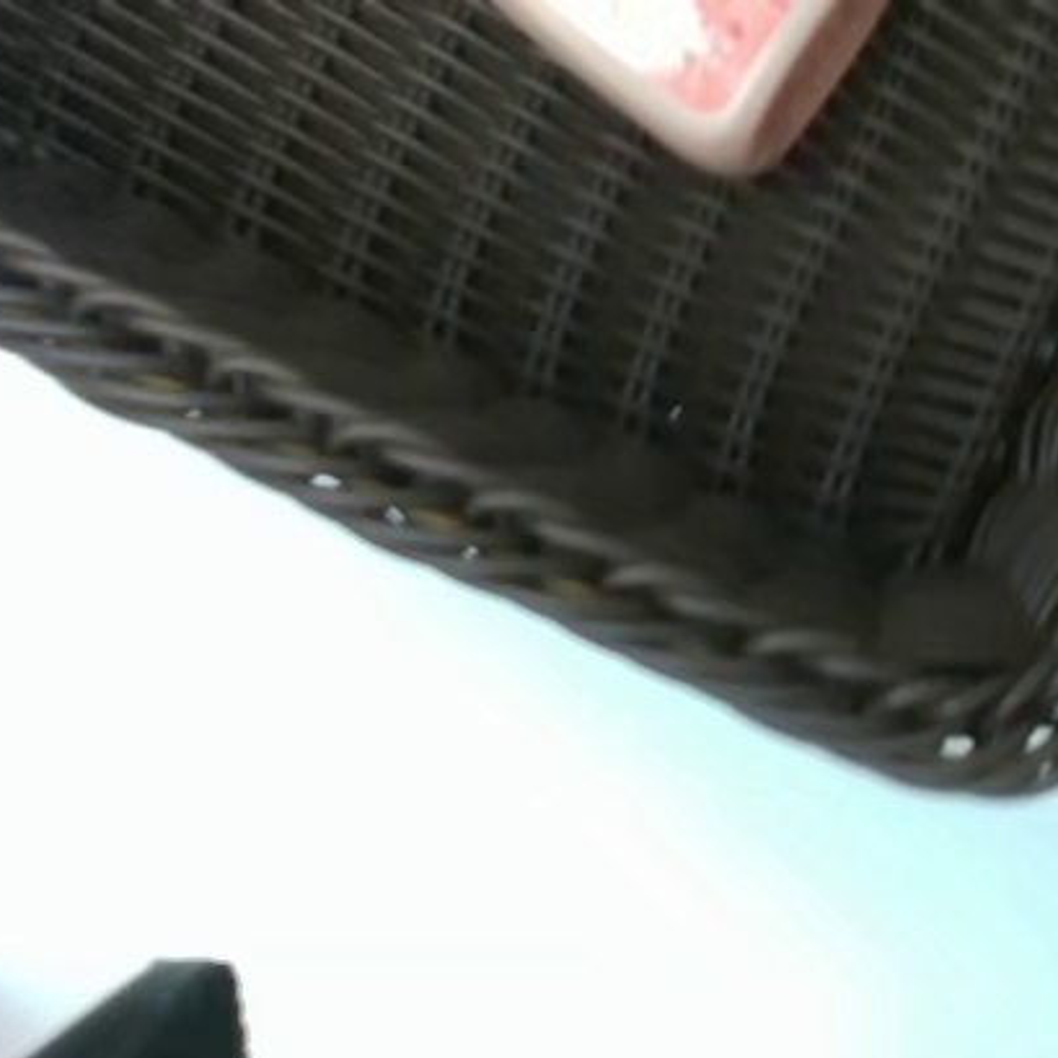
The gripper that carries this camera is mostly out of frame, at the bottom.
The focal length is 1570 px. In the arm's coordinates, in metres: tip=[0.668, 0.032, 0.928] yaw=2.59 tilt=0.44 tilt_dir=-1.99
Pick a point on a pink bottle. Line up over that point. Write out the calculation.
Pink bottle: pixel (728, 78)
Going straight down, the gripper lands at: (791, 818)
Offset right in the image ≈ -0.011 m
Offset up in the image ≈ 0.123 m
Image right, in the arm's axes = (cos(yaw), sin(yaw)) = (cos(2.59), sin(2.59)) = (-0.852, 0.524)
Image up, in the arm's axes = (-sin(yaw), cos(yaw)) = (-0.524, -0.852)
Move = offset right · image right + offset up · image up = -0.011 · (-0.852, 0.524) + 0.123 · (-0.524, -0.852) = (-0.055, -0.111) m
Goal = tip + move = (0.668, 0.032) + (-0.055, -0.111) = (0.613, -0.079) m
Distance to move = √((-0.055)² + (-0.111)²) = 0.124 m
Lined up already (within 0.02 m)? 0.124 ≥ 0.02, so no
